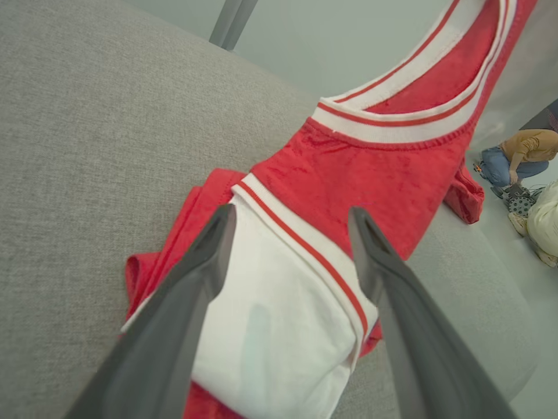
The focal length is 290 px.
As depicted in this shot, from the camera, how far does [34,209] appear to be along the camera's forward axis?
0.126 meters

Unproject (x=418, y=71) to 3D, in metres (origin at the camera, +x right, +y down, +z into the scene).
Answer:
(0.085, -0.084, 0.167)

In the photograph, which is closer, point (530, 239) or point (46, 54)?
point (46, 54)

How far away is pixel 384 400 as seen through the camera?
18.7cm

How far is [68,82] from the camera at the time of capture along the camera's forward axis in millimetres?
173

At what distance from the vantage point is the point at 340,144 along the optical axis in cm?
18.0

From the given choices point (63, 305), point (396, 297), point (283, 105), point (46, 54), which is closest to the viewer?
point (396, 297)

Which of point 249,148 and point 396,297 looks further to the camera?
point 249,148

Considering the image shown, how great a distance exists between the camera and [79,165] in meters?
0.148

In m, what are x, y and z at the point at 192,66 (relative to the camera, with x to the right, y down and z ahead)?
(-0.085, -0.140, 0.271)

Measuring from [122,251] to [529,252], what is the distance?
243.0 cm

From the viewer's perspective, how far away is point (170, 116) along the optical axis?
206 millimetres

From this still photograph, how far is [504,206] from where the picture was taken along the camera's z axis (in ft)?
6.796

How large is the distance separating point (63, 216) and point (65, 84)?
9.6 cm

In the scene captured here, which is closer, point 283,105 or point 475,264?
point 283,105

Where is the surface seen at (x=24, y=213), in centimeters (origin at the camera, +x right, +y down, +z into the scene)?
(-11.3, 0.2, 12.2)

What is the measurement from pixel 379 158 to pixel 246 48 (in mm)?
625

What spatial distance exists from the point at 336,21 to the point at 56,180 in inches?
28.83

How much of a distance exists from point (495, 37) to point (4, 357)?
273 millimetres

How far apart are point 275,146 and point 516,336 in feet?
1.283

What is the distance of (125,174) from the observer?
0.525 ft

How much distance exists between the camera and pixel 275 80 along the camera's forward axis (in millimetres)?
380

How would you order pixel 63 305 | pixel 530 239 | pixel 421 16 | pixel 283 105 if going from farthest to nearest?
pixel 530 239, pixel 421 16, pixel 283 105, pixel 63 305
